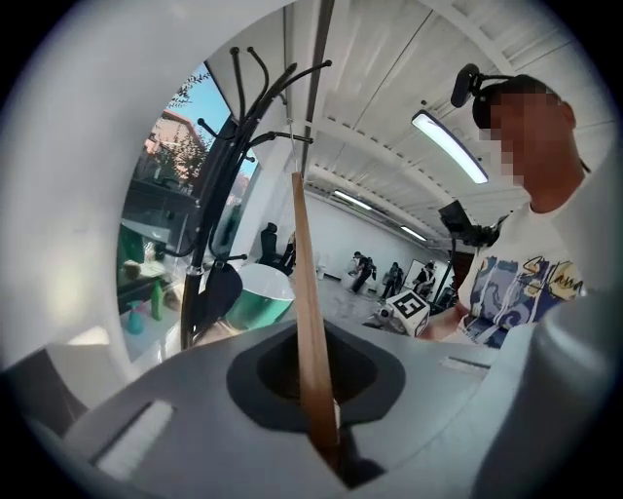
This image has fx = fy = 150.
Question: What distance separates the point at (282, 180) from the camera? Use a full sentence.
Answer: Relative to the camera, the point at (282, 180) sits at a depth of 7.9ft.

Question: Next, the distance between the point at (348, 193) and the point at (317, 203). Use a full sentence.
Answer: In the real scene, the point at (348, 193) and the point at (317, 203) are separated by 3.1ft, point to point.

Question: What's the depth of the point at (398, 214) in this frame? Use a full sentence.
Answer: The distance from the camera to the point at (398, 214) is 11.6ft.

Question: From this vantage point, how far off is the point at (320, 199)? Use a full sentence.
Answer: Looking through the camera, the point at (320, 199) is about 13.5ft away.

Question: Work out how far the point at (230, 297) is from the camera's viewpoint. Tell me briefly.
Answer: The point at (230, 297) appears at a camera distance of 1.3ft.

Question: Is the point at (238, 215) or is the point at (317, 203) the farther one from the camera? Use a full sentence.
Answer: Of the point at (238, 215) and the point at (317, 203), the camera is farther from the point at (317, 203).

